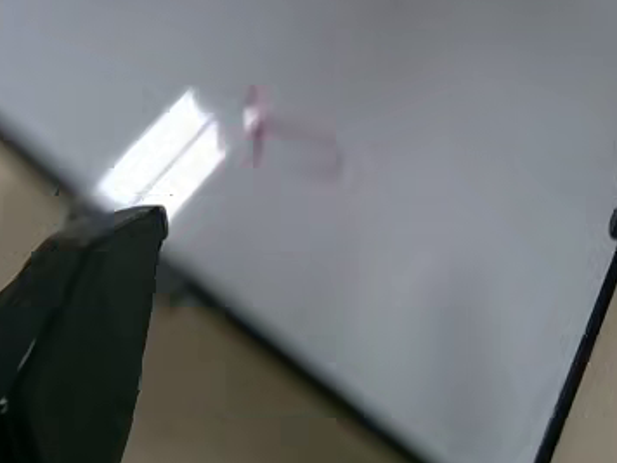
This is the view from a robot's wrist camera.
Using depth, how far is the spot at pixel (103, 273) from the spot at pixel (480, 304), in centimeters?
About 12.7 cm
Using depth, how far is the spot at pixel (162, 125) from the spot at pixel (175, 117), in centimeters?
About 0.4 cm
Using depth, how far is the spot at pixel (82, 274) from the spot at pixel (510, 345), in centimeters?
About 13.6 cm
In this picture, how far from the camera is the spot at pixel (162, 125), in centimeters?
About 16.6 cm
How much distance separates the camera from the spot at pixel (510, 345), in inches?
About 7.2 in
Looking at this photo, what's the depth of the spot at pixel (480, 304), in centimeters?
About 18.4 cm
